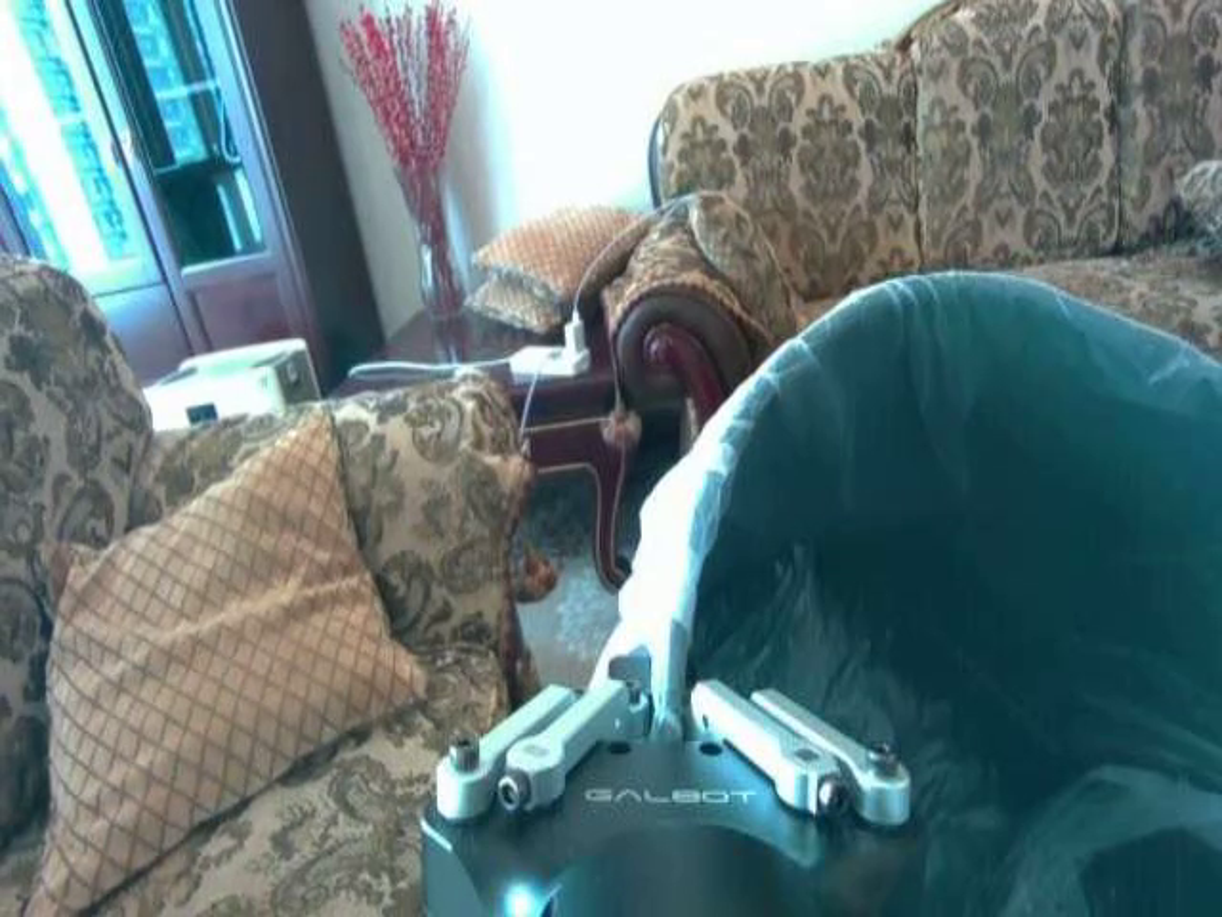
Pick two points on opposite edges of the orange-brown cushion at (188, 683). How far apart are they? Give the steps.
Real size ~ 39.1 cm
Edge pixels: (116, 542), (246, 797)
Size in the image = sqrt((246 - 116)**2 + (797 - 542)**2) = 286 px
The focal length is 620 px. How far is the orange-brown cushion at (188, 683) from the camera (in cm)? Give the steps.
Distance = focal length * real size / size in the image = 620 * 39.1 / 286 = 84.8 cm
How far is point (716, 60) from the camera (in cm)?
202.2
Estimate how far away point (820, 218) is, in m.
1.81
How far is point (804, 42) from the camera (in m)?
1.98
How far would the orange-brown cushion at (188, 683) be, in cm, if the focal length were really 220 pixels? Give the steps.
Distance = focal length * real size / size in the image = 220 * 39.1 / 286 = 30.1 cm
